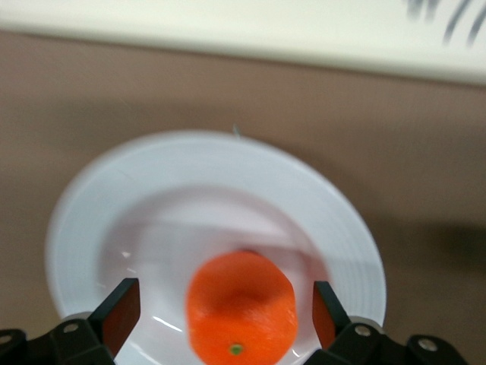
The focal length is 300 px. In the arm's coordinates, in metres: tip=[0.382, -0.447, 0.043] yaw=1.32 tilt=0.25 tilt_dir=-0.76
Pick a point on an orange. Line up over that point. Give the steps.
Orange: pixel (240, 304)
Where the gripper would land: (228, 289)
Gap right in the picture ≈ 0.007 m
Gap up in the picture ≈ -0.007 m
Picture right, in the arm's axes = (cos(yaw), sin(yaw)) = (cos(1.32), sin(1.32)) = (0.248, 0.969)
Picture up, in the arm's axes = (-sin(yaw), cos(yaw)) = (-0.969, 0.248)
Move = gap right × picture right + gap up × picture up = 0.007 × (0.248, 0.969) + (-0.007) × (-0.969, 0.248) = (0.009, 0.005) m
Goal = tip + move = (0.382, -0.447) + (0.009, 0.005) = (0.391, -0.442) m
Length of the move = √(0.009² + 0.005²) = 0.010 m
Lined up before moving (within 0.02 m)? 0.010 < 0.02, so yes
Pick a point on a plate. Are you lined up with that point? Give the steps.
Plate: pixel (168, 201)
Where the gripper would land: (228, 289)
Gap right in the picture ≈ -0.043 m
Gap up in the picture ≈ 0.043 m
Picture right, in the arm's axes = (cos(yaw), sin(yaw)) = (cos(1.32), sin(1.32)) = (0.248, 0.969)
Picture up, in the arm's axes = (-sin(yaw), cos(yaw)) = (-0.969, 0.248)
Move = gap right × picture right + gap up × picture up = -0.043 × (0.248, 0.969) + 0.043 × (-0.969, 0.248) = (-0.052, -0.031) m
Goal = tip + move = (0.382, -0.447) + (-0.052, -0.031) = (0.330, -0.478) m
Length of the move = √((-0.052)² + (-0.031)²) = 0.061 m
Lined up (within 0.02 m)? 0.061 ≥ 0.02, so no
